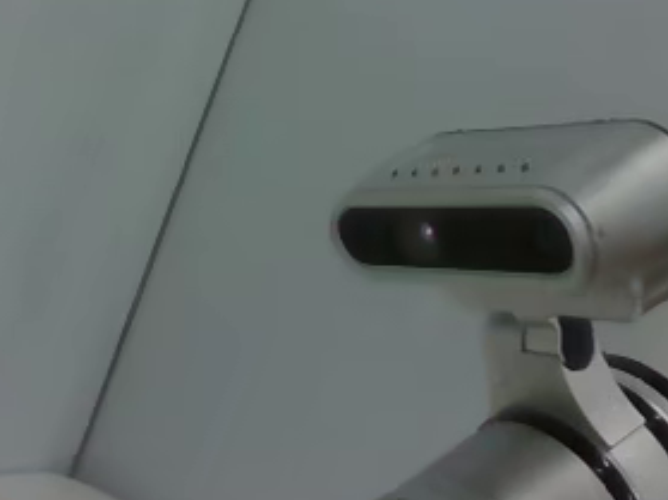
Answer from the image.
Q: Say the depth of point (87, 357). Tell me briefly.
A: Close to 892 millimeters.
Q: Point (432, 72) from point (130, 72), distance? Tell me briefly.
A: It comes to 182 millimeters.
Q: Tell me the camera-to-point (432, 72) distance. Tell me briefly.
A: Roughly 879 millimeters from the viewpoint.
